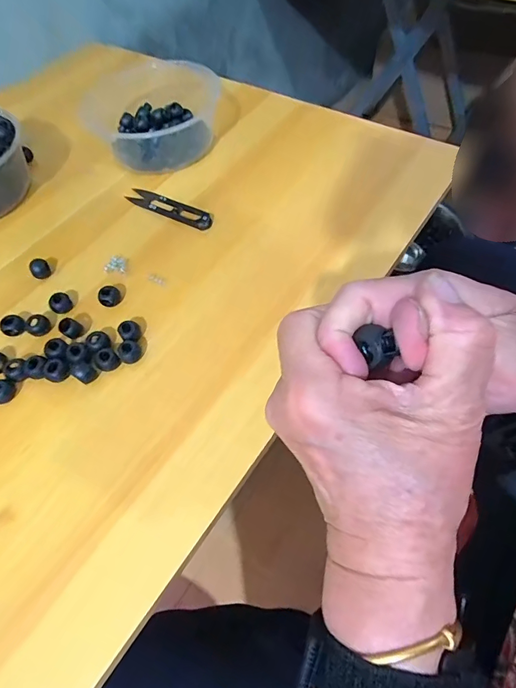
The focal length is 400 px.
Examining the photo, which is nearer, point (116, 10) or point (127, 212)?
point (127, 212)

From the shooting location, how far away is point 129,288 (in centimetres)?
33.8

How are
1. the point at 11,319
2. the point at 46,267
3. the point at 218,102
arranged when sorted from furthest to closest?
the point at 218,102 → the point at 46,267 → the point at 11,319

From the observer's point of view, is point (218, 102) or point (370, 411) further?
point (218, 102)

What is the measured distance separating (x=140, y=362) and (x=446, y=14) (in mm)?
1098

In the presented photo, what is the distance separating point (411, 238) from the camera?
0.346 metres

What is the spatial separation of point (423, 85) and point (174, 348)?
1048 millimetres

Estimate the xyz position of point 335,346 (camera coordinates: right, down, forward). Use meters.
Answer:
(0.029, 0.001, 0.150)

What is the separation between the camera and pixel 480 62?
0.958 meters

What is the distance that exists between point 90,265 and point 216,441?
7.94 inches

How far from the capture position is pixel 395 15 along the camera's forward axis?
905 mm

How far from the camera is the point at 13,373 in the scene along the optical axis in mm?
292

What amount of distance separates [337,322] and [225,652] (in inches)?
11.30

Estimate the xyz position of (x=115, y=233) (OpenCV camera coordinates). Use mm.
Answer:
(-134, -105, 376)

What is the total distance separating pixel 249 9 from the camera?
2.688 feet

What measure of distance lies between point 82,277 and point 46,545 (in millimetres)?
211

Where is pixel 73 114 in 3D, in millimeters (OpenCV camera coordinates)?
(-222, -276, 480)

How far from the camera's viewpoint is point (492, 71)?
95.8cm

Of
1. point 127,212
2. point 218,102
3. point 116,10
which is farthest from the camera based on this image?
point 116,10

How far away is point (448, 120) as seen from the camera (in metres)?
1.047

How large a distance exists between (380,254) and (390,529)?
259 mm

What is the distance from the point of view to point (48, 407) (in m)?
0.292

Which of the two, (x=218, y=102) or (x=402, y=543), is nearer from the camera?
(x=402, y=543)
